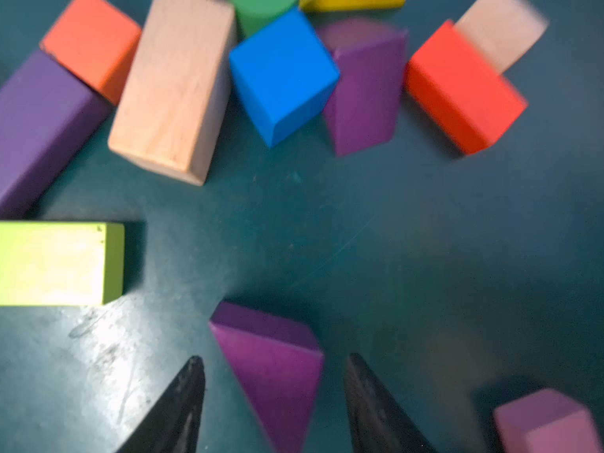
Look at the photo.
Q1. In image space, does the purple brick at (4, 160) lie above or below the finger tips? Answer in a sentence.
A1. The purple brick at (4, 160) appears above the finger tips in the image.

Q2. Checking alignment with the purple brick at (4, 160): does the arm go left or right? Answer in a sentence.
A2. The purple brick at (4, 160) is positioned to the gripper's left.

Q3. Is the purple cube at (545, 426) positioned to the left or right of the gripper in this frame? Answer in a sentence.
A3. Relative to the end effector, the purple cube at (545, 426) falls on the right.

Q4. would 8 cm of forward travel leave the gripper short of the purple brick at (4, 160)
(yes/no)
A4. no

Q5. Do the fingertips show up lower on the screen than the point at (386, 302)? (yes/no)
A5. Yes.

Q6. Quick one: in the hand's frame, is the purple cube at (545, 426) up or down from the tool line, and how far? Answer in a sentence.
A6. To bring the jaws onto the purple cube at (545, 426) vertically in the wrist view, the gripper should travel 2.8 cm down.

